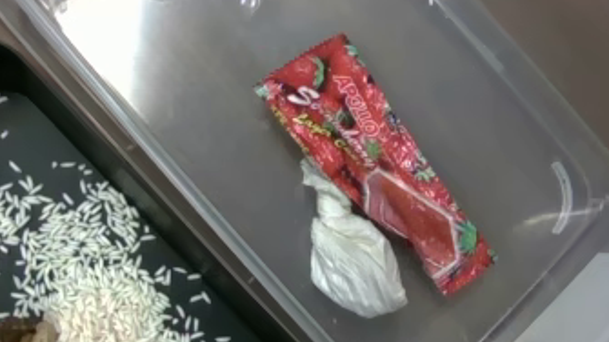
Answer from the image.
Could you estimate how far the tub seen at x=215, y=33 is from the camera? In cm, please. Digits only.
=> 29.9
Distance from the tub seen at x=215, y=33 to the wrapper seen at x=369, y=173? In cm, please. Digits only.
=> 10.5
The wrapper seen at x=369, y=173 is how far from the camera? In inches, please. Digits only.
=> 10.8
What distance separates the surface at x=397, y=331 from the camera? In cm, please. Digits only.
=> 28.4
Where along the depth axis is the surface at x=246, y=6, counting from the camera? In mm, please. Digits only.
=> 304
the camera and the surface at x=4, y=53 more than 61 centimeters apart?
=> no
